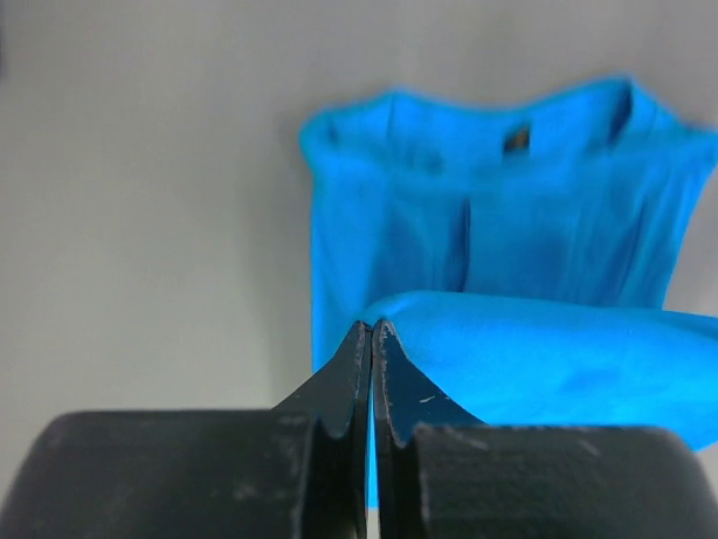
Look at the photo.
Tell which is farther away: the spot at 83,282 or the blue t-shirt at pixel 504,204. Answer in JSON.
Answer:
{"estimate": "blue t-shirt at pixel 504,204"}
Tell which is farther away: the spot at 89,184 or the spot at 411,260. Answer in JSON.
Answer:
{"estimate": "spot at 411,260"}
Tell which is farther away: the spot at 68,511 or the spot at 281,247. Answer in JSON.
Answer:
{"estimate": "spot at 281,247"}
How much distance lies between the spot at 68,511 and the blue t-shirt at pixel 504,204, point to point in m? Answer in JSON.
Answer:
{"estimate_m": 0.256}
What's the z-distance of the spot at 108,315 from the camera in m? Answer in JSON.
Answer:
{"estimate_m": 0.230}
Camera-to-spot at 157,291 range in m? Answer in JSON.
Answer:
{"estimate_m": 0.233}
